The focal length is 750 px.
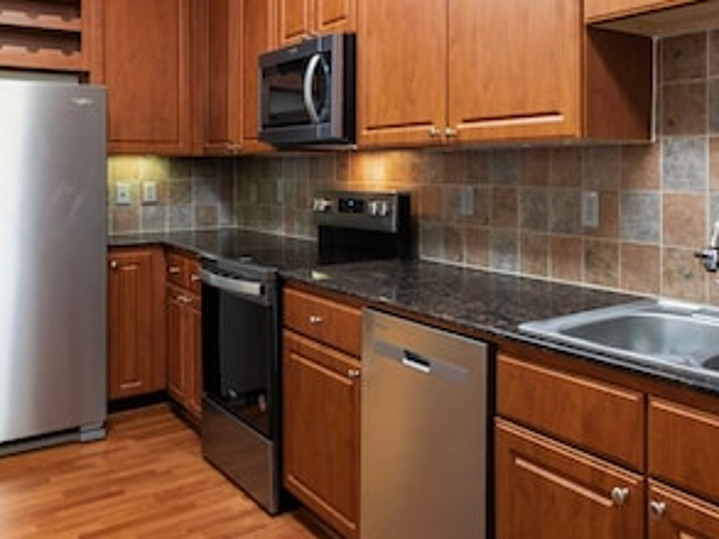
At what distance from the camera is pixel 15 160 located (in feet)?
11.2

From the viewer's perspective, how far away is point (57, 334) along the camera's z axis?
360 cm

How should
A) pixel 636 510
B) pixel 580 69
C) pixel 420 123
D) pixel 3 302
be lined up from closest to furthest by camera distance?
pixel 636 510
pixel 580 69
pixel 420 123
pixel 3 302

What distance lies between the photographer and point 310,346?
2554 millimetres

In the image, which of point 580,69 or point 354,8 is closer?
point 580,69

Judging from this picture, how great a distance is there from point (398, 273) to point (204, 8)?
2.20m

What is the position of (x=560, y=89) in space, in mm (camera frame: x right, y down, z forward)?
(522, -467, 1854)

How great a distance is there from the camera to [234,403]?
3134mm

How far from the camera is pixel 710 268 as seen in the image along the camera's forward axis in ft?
5.30

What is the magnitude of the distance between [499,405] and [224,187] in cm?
320

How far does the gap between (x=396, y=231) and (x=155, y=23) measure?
74.3 inches

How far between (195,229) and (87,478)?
64.7 inches

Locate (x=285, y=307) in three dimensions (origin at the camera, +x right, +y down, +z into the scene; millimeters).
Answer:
(-235, 119, 2711)

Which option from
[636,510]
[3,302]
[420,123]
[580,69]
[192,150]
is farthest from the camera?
[192,150]

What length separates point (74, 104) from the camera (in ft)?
11.4

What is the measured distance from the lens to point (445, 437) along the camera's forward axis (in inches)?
75.9

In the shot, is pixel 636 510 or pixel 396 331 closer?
pixel 636 510

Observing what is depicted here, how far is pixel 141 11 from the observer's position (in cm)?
394

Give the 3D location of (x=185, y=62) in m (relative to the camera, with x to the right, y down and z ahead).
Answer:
(-0.89, -1.10, 4.06)

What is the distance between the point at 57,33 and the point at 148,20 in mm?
425

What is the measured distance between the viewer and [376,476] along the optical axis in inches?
87.8

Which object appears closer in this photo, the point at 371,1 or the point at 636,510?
the point at 636,510

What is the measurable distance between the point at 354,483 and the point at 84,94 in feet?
7.03
